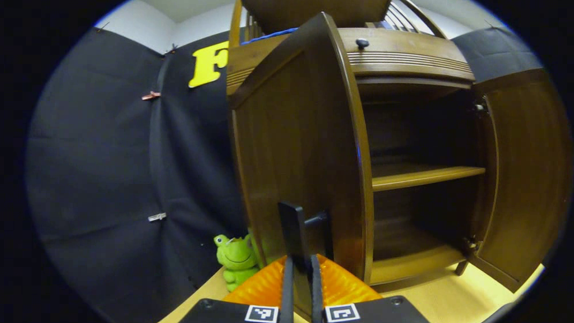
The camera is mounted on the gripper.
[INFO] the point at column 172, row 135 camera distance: 83.4 cm
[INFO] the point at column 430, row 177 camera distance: 27.9 cm
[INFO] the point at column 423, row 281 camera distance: 29.4 cm
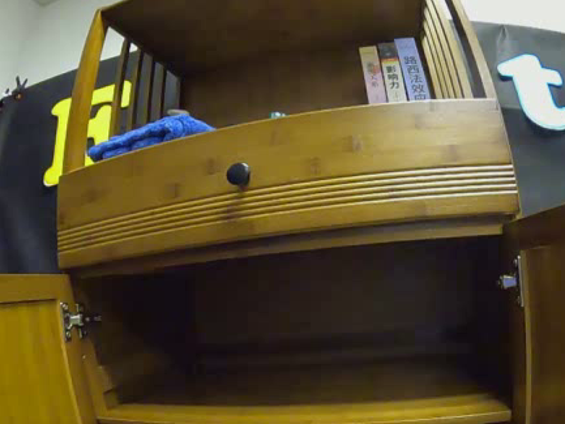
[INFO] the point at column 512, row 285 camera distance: 35.7 cm
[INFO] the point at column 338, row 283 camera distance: 78.9 cm
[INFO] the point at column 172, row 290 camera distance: 77.3 cm
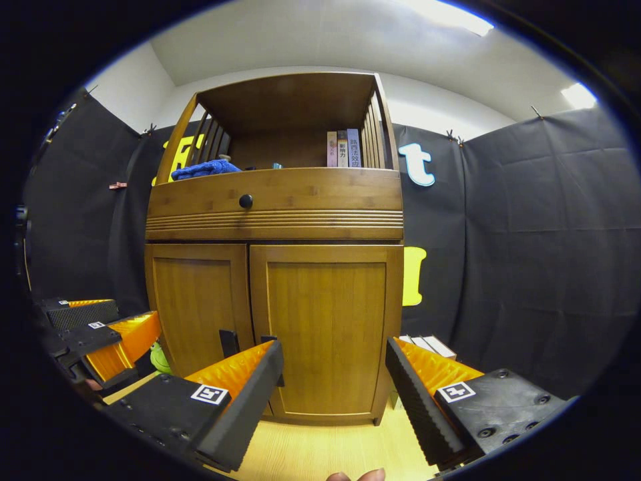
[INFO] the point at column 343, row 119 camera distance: 67.1 cm
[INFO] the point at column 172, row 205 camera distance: 37.3 cm
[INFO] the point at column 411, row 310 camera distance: 88.4 cm
